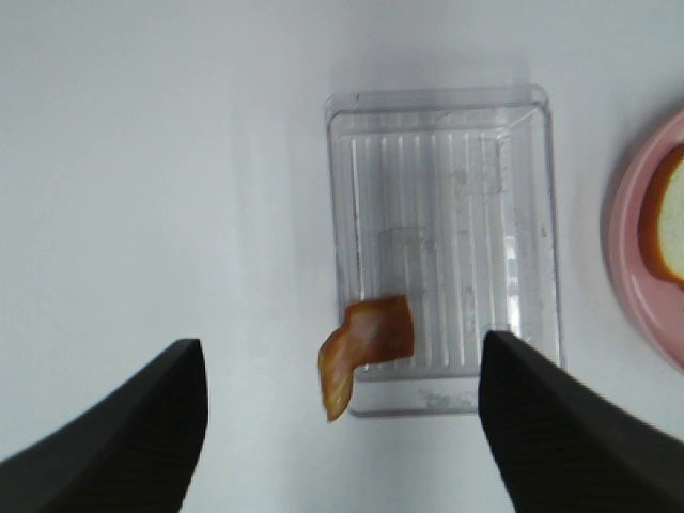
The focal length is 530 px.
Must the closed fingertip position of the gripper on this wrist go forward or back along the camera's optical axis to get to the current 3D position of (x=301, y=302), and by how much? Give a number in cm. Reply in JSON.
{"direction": "forward", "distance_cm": 23.8}

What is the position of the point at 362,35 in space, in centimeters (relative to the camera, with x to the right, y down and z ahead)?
(1.5, -13.3, 35.7)

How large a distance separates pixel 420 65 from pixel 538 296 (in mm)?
176

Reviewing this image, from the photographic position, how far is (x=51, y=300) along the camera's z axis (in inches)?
13.93

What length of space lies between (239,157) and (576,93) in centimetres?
23.3

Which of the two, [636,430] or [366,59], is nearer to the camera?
[636,430]

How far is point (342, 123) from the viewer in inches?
14.09

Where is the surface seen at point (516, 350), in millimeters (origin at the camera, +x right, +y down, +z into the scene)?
(35, 23, 106)

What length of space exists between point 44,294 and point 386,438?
24.9 centimetres

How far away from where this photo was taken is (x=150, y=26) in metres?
0.353

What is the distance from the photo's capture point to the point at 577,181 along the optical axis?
1.190ft

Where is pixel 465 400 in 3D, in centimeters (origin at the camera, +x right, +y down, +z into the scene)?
(8.6, 11.4, 36.2)

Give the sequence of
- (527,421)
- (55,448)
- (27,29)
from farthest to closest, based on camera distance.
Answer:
(27,29) > (527,421) > (55,448)

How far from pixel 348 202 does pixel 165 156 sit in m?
0.127

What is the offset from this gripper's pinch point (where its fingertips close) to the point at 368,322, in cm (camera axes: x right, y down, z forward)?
(1.9, 2.8, 23.4)

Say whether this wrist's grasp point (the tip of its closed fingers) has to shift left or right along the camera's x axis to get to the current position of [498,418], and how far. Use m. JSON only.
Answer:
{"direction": "right", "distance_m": 0.033}

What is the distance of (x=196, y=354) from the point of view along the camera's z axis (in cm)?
11.0

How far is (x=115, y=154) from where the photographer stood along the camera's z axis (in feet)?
1.159

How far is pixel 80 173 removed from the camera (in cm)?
35.3

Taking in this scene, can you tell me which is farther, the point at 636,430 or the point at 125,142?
the point at 125,142

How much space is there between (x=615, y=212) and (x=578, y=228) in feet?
0.083

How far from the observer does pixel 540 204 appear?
362 mm

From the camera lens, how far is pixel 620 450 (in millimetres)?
72

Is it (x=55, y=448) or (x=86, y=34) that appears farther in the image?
(x=86, y=34)

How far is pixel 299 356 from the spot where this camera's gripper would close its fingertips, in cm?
24.5

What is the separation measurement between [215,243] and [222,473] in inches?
6.13

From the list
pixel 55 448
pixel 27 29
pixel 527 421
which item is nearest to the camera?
pixel 55 448
